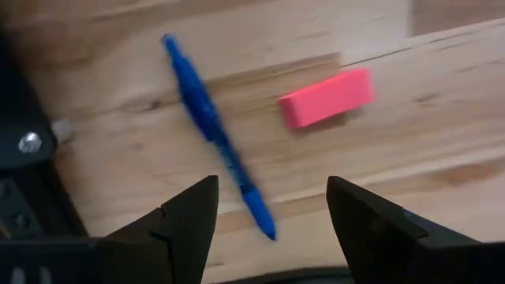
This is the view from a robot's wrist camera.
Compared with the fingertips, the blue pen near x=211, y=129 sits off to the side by 4 cm to the left.
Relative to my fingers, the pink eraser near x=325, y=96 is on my right.
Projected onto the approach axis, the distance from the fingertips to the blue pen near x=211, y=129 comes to 6 cm.
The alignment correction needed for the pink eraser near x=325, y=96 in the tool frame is 3 cm to the right and 3 cm up.
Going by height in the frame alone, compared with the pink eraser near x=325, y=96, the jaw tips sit lower.
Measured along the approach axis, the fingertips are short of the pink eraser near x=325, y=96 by 6 cm.
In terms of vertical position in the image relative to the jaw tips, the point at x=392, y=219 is further down.
